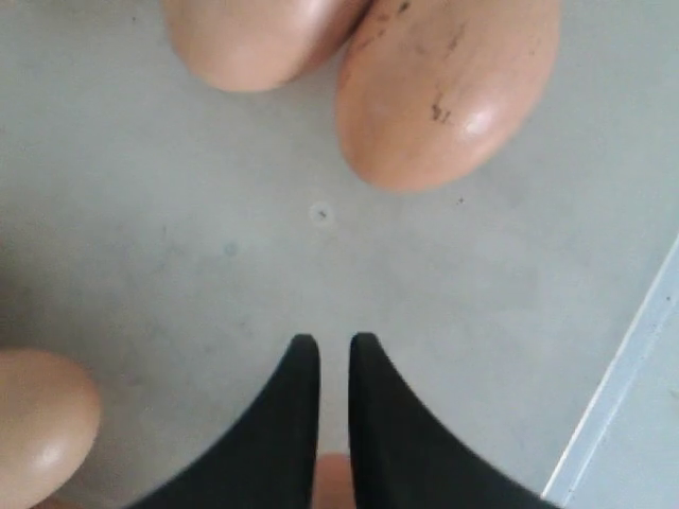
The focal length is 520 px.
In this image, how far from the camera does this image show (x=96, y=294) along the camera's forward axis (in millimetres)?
164

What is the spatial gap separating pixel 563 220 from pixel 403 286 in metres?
0.05

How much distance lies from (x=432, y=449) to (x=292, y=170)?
9.8cm

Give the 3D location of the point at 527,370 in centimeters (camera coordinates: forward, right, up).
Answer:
(16.4, 5.9, -4.3)

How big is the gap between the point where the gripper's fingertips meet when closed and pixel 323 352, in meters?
0.04

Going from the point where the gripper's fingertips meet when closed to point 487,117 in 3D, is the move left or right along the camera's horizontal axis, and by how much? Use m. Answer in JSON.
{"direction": "right", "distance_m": 0.030}

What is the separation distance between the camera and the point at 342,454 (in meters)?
0.16

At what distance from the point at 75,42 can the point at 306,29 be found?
81 millimetres

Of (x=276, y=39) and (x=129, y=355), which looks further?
(x=129, y=355)

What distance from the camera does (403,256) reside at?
0.16 meters

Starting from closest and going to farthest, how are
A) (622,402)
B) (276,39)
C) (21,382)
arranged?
(276,39) < (21,382) < (622,402)

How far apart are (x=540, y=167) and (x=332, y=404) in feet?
0.32

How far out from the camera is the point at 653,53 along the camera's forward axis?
0.15 meters

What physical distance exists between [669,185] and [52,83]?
18.1cm

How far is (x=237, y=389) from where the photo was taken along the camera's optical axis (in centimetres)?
16.8

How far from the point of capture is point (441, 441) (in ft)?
0.25

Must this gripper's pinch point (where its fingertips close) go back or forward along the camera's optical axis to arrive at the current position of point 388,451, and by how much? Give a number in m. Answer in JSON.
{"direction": "back", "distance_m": 0.045}

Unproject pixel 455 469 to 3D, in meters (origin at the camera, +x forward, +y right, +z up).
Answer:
(0.070, 0.016, -0.031)

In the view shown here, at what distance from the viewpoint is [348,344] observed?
0.16 metres

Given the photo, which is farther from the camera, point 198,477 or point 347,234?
point 347,234

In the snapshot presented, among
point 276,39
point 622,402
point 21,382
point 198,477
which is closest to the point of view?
point 198,477

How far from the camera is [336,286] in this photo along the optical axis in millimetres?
161

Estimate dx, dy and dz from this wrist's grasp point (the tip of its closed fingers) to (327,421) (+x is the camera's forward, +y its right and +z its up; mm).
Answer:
(49, -3, -29)

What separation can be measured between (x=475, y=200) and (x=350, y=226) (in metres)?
0.04

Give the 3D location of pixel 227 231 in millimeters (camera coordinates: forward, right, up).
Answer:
(159, -34, 0)

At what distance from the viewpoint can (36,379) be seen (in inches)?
5.62
